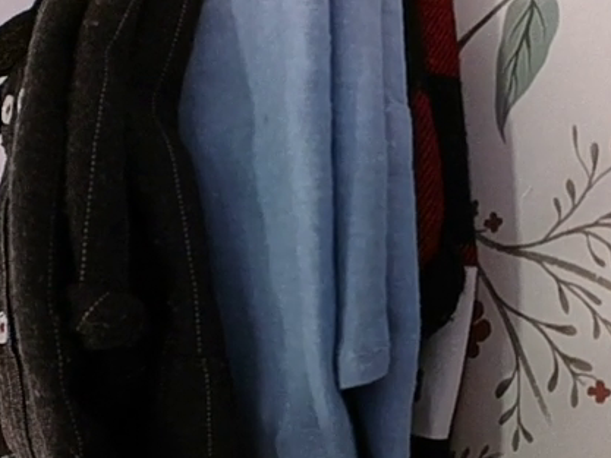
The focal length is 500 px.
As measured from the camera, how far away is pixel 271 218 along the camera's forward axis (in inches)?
3.41

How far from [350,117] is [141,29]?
5.2 centimetres

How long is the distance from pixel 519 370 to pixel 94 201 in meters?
0.085

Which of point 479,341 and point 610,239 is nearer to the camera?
point 610,239

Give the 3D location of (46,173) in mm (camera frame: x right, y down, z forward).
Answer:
(-48, -11, 84)

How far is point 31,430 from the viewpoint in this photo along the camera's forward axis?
0.273 feet

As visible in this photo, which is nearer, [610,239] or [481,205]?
[610,239]

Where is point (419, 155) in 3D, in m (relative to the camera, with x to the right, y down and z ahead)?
(0.021, -0.014, 0.091)

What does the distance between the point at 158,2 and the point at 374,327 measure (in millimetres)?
82

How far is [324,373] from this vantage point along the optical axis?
0.246 feet

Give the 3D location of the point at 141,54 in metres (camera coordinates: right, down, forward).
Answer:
(-0.035, -0.036, 0.097)

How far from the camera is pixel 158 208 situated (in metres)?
0.093

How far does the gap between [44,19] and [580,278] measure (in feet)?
0.377

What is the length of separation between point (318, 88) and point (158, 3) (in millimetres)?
48

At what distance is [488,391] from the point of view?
9.2cm

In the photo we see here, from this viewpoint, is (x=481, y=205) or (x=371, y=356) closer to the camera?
(x=371, y=356)

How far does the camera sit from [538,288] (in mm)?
86

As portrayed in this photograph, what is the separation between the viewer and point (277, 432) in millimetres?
87

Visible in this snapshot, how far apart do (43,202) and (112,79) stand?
27 millimetres

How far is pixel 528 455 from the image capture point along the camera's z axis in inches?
3.22

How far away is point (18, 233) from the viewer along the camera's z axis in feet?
0.265
